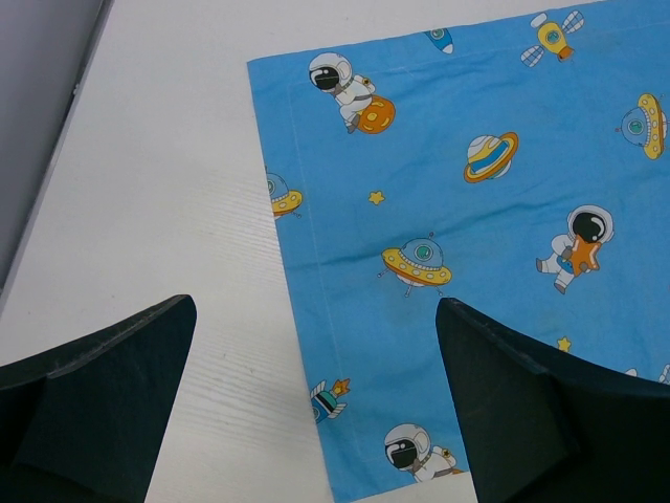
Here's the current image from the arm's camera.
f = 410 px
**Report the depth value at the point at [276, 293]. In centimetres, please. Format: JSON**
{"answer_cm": 32.4}

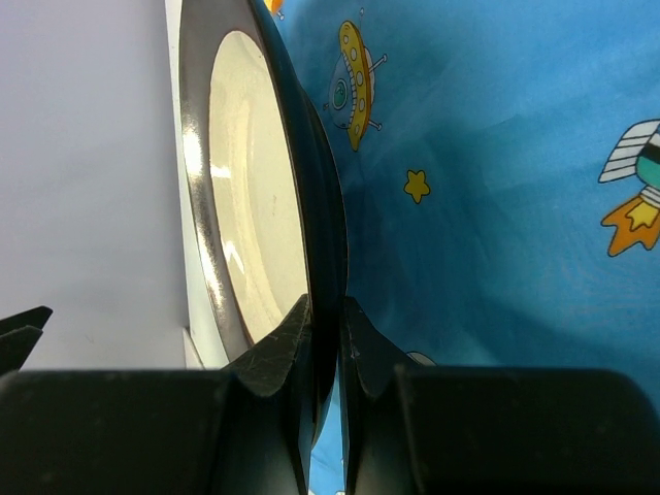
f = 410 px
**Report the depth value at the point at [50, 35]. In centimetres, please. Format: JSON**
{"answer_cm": 51.7}

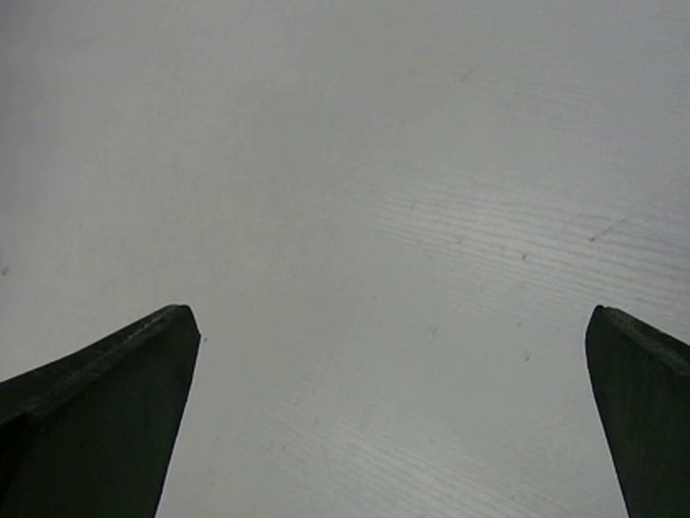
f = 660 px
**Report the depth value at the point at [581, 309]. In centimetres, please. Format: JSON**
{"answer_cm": 32.2}

